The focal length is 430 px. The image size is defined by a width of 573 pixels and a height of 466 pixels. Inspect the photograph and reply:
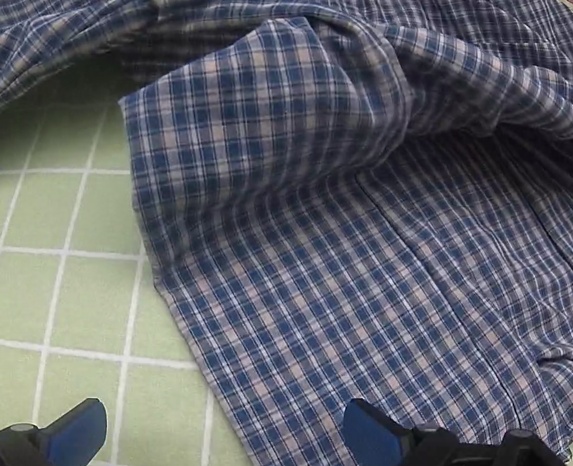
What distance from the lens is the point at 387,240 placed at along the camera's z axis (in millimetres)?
202

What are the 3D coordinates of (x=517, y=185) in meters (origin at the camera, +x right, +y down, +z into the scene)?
(0.142, -0.034, 0.235)

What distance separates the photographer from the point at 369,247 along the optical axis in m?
0.199

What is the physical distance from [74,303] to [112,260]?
0.026 metres

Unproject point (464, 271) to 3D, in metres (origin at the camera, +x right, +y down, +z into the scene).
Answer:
(0.089, 0.016, 0.201)

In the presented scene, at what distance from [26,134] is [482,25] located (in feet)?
1.047

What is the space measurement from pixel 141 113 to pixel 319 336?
0.114 meters

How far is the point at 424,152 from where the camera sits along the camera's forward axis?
8.94 inches

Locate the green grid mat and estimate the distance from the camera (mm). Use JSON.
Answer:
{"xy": [42, 300], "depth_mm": 169}

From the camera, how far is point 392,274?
0.195m

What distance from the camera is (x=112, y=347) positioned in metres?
0.166

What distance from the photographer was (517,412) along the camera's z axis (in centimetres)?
17.5

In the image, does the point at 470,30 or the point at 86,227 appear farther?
the point at 470,30

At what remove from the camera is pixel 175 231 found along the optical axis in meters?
0.172

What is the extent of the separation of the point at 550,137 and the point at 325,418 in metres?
0.217

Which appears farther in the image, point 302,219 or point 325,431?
point 302,219

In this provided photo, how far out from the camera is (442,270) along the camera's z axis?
0.200 meters

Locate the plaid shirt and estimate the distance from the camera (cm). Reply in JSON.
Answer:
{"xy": [317, 208], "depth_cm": 20.3}

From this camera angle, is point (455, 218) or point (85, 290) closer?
point (85, 290)
